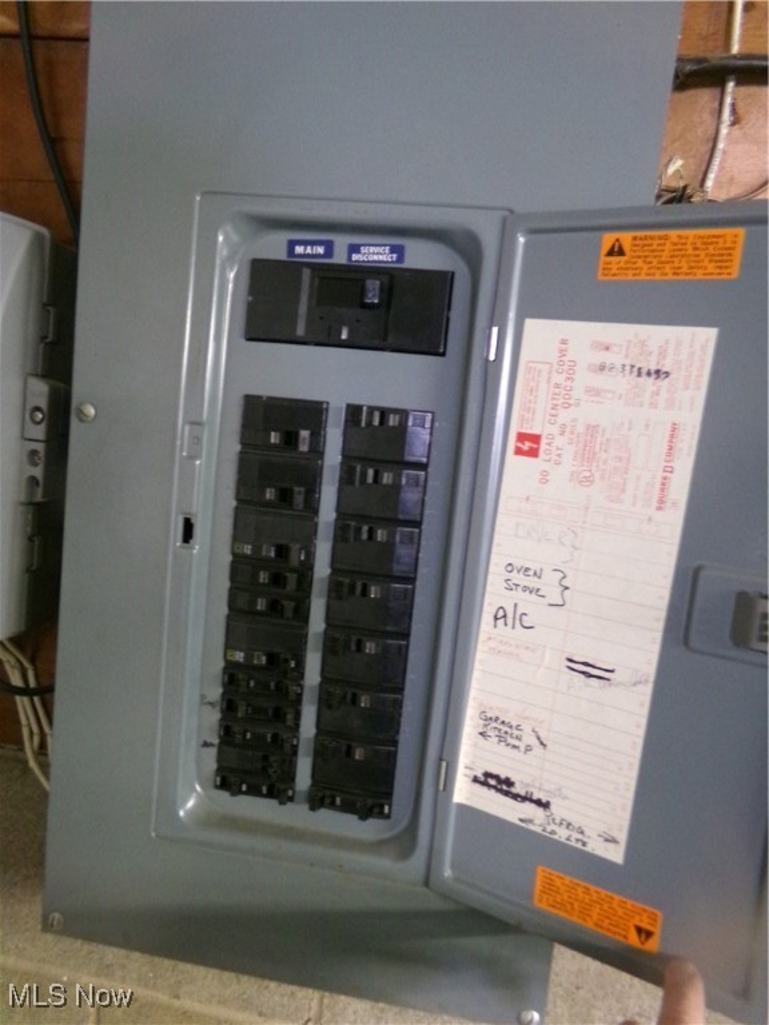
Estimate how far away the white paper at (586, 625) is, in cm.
42.9
